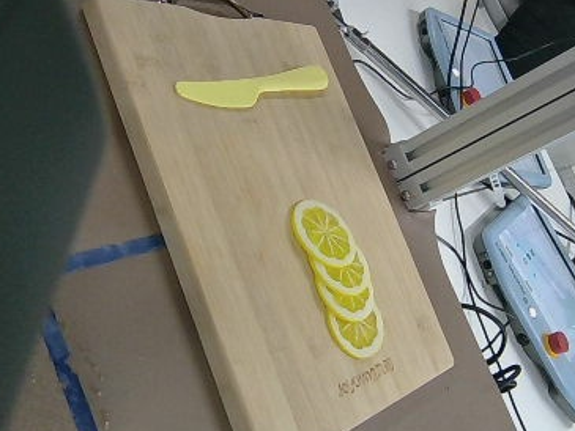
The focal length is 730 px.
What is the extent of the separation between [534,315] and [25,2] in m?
0.944

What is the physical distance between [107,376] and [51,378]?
3.2 cm

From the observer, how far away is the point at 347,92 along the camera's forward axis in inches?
26.70

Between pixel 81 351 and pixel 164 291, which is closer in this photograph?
pixel 81 351

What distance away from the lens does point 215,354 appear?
0.451 meters

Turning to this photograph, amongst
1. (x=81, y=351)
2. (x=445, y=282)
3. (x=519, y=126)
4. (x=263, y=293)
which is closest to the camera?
(x=81, y=351)

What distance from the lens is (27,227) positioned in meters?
0.075

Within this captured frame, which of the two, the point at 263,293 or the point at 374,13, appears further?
the point at 374,13

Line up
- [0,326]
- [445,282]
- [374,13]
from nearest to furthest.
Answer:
[0,326], [445,282], [374,13]

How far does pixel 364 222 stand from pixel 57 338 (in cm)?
27.9

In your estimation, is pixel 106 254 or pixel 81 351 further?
pixel 106 254

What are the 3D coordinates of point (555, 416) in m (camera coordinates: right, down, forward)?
(0.350, 0.264, 0.934)

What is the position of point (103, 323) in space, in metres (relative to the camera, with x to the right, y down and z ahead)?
(-0.102, 0.060, 0.418)

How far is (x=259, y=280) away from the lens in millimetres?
489

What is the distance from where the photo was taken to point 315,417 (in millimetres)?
477

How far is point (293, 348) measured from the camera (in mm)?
487

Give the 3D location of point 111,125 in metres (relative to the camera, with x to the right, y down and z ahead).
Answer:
(-0.112, -0.058, 0.477)

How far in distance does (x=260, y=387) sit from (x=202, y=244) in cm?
9.6

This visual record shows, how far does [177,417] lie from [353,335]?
152 mm

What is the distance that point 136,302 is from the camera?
0.438 meters

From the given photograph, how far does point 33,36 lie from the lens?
0.262 ft

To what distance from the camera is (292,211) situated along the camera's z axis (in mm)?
540

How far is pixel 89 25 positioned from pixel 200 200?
0.137 m
